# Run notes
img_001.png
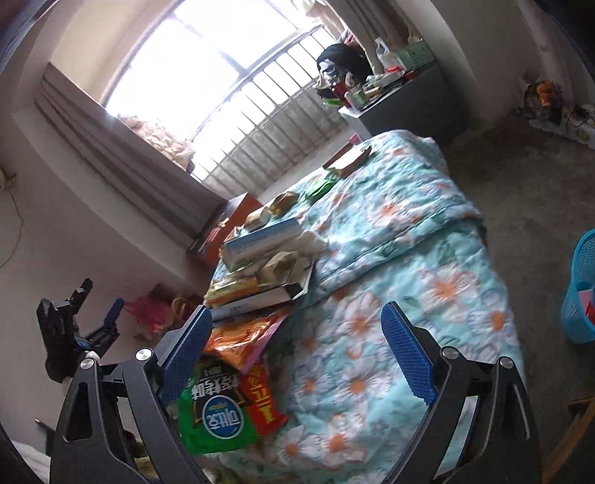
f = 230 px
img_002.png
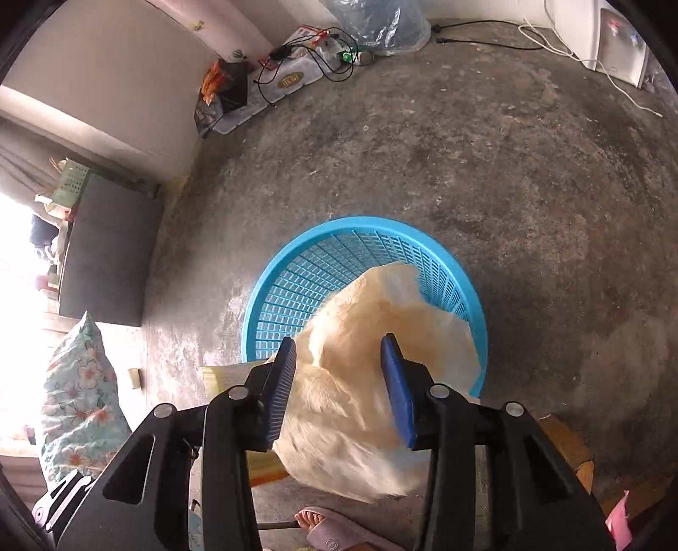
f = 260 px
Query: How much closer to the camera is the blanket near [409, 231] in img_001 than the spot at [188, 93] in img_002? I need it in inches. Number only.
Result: 19.8
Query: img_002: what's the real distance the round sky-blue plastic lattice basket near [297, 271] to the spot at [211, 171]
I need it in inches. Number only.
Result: 28.9
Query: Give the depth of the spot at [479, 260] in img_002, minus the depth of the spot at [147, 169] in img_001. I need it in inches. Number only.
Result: -34.4
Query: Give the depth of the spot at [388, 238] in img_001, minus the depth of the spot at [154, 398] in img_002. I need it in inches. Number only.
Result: -18.5
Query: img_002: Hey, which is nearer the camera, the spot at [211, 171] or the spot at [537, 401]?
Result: spot at [537, 401]
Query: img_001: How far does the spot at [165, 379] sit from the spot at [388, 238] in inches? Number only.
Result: 10.7
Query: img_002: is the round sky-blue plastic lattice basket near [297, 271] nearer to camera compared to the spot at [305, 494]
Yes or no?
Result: Yes.
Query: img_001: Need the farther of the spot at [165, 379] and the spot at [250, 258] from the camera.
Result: spot at [250, 258]
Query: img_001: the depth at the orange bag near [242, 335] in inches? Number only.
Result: 10.6
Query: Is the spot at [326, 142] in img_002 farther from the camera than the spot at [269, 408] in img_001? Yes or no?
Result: Yes.
